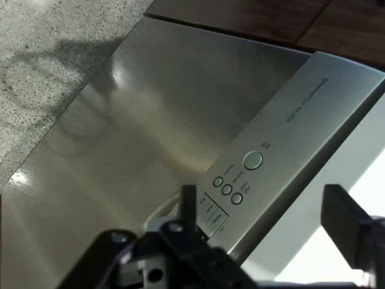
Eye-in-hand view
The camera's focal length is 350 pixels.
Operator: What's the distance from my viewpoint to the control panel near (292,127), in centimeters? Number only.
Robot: 36.4
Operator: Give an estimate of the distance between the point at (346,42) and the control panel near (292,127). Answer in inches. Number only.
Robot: 5.0
